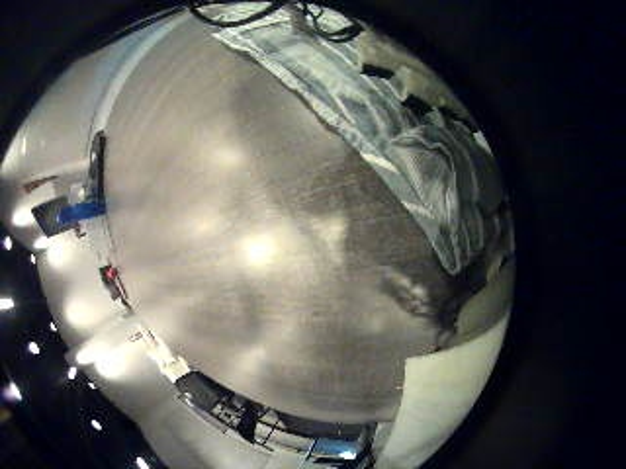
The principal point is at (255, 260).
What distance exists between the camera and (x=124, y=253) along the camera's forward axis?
0.355 meters

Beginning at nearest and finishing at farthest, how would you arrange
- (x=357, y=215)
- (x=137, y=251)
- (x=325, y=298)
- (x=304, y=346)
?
(x=357, y=215) → (x=325, y=298) → (x=304, y=346) → (x=137, y=251)

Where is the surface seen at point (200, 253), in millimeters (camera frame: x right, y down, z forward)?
(-53, -7, 137)

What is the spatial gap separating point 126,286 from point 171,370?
167.2 centimetres

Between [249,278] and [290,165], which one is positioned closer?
[290,165]

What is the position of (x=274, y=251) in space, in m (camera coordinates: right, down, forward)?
(0.013, -0.006, 0.096)

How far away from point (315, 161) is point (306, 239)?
0.044m

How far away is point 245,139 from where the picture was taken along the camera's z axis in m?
0.079

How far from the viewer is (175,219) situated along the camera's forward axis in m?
0.145

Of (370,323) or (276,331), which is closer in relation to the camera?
(370,323)

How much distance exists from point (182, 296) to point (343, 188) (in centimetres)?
21.3

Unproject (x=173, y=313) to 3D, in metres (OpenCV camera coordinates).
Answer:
(-0.153, 0.101, 0.243)

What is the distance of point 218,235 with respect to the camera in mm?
118

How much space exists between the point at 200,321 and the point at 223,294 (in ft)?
0.283

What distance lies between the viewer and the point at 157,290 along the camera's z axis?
0.820ft

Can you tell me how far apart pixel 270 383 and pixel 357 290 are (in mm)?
175

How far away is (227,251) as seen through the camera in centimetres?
11.7

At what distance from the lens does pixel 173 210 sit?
0.141 metres

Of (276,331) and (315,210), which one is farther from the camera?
(276,331)

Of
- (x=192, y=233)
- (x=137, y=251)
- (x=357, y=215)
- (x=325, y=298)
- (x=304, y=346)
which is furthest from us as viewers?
(x=137, y=251)

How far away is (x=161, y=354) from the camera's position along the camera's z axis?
185.8cm

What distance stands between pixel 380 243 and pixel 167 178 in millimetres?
194

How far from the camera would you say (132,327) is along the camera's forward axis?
318.7 cm
